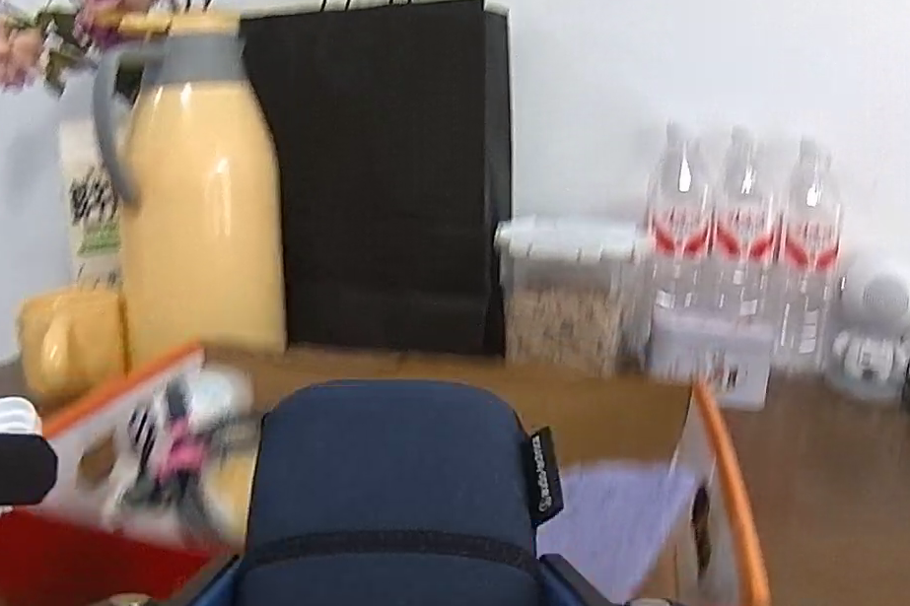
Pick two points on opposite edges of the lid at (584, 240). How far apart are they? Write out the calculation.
Actual size ≈ 12.3 cm
Edge pixels: (496, 236), (642, 243)
Apparent size = sqrt((642 - 496)^2 + (243 - 236)^2) = 146 px
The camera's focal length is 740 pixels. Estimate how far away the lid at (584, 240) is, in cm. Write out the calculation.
Distance = focal length * actual size / apparent size = 740 * 12.3 / 146 = 62.3 cm
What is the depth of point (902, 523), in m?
0.377
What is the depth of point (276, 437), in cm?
14.7
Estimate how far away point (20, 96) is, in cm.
86.4
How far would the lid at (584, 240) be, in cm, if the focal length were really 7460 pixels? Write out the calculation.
Distance = focal length * actual size / apparent size = 7460 * 12.3 / 146 = 628.5 cm
